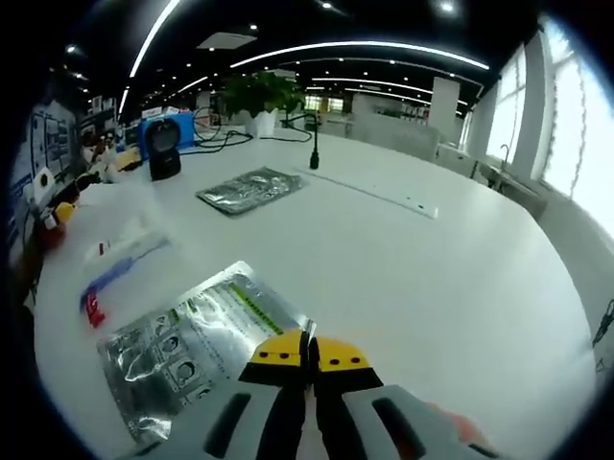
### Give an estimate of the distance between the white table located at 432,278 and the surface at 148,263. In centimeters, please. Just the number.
28.7

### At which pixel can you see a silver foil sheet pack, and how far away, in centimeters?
191,349, 9.8 cm

